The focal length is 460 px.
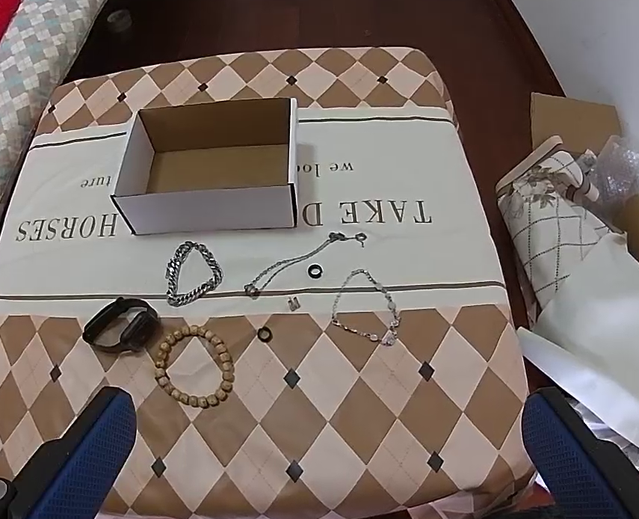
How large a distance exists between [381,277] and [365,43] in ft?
3.59

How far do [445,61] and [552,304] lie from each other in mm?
882

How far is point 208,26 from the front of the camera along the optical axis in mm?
1368

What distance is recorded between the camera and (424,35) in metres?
1.33

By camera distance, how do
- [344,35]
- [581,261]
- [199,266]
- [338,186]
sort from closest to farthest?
[199,266]
[338,186]
[581,261]
[344,35]

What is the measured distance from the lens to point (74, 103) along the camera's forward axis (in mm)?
578

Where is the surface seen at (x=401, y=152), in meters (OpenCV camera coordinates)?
(0.095, -0.123, 0.519)

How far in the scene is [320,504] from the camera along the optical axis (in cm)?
35.0

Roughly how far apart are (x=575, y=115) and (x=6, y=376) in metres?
1.06

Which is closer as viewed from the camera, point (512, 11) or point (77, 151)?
point (77, 151)

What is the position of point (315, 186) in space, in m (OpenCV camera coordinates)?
(-0.004, -0.079, 0.497)

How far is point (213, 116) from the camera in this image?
1.582 feet

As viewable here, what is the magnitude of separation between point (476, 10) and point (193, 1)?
1033mm

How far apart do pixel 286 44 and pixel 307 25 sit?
12.4 cm

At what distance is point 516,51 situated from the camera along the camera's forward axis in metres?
1.32

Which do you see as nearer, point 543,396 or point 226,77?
point 543,396

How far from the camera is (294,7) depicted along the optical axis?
1.41 metres

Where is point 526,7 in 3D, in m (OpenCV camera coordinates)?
(0.673, -0.825, 1.239)

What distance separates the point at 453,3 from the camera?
1447mm

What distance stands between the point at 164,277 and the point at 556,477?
0.42 meters

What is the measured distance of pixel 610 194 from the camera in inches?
31.99

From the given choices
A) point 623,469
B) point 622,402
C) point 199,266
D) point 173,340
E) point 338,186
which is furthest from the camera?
point 622,402

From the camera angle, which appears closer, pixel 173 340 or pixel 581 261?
pixel 173 340
